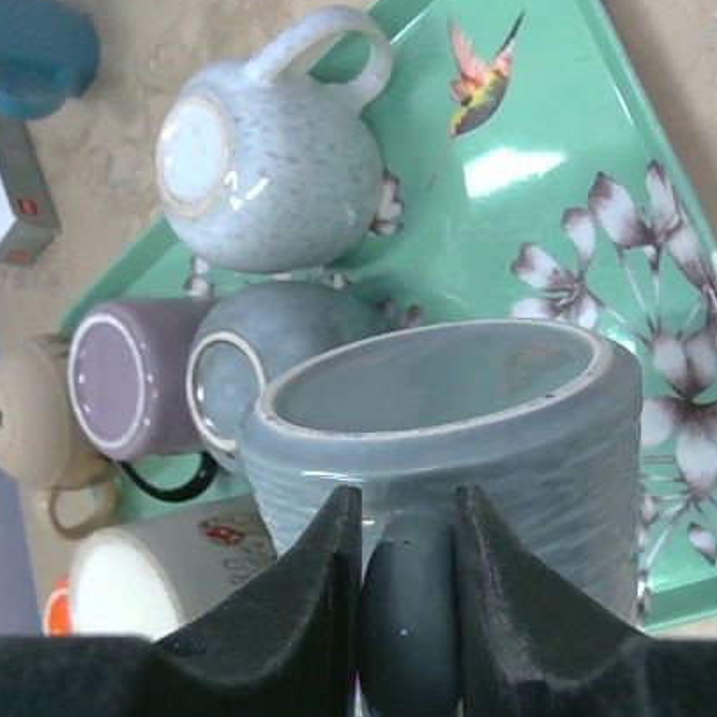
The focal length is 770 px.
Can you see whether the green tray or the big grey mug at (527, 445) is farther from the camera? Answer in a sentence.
I think the green tray.

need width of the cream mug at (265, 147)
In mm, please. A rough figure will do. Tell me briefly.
98 mm or so.

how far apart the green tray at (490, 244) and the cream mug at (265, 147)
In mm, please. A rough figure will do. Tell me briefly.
approx 107 mm

